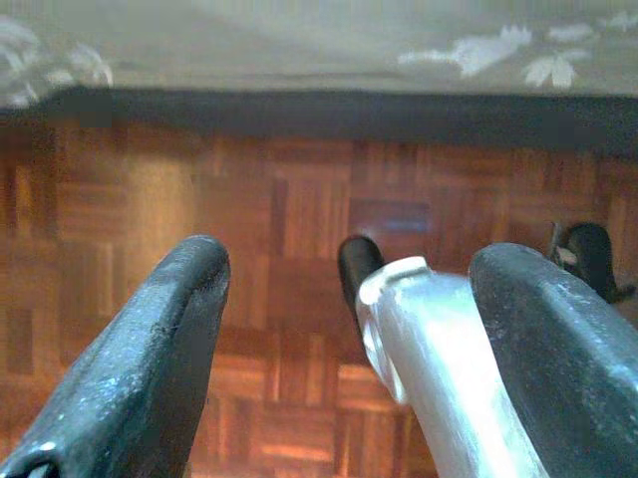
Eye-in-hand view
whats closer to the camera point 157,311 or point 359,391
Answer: point 157,311
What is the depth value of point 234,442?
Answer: 0.719 m
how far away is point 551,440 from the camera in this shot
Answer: 0.071 m
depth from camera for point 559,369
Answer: 0.067 m
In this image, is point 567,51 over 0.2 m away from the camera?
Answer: yes
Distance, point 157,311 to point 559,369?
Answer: 0.069 m
